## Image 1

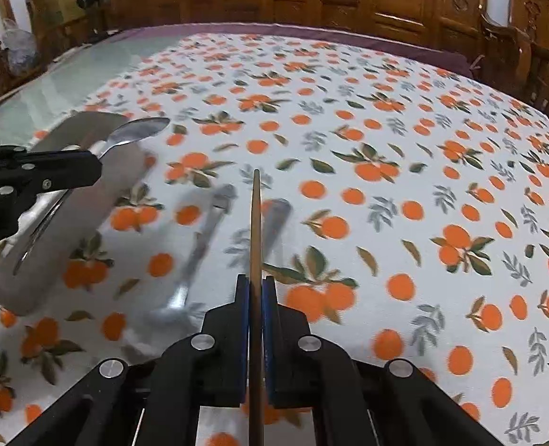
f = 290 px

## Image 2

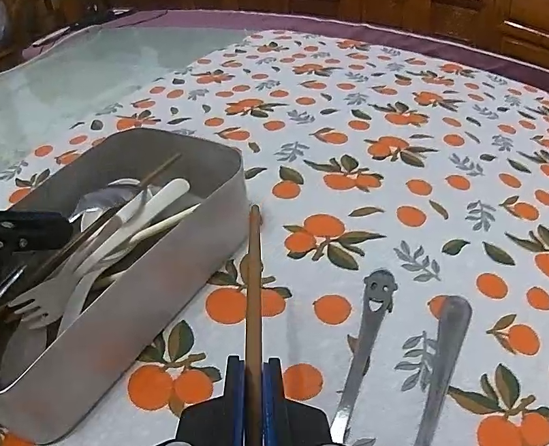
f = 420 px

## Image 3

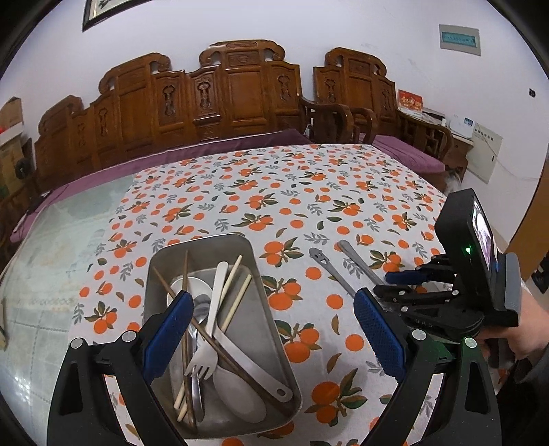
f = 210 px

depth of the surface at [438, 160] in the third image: 0.942 metres
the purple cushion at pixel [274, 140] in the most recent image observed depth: 1.040 metres
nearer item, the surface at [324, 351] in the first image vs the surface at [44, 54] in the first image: The surface at [324, 351] in the first image
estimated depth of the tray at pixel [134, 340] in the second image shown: 0.203 metres
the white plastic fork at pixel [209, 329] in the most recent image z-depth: 0.186 metres
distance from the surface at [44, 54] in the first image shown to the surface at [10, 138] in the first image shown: 1.466 metres
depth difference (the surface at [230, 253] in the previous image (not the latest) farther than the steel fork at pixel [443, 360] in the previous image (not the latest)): 0.065 metres
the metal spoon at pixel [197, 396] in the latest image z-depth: 0.149 metres
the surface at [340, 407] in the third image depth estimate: 0.142 metres
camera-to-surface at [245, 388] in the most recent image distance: 0.149 metres
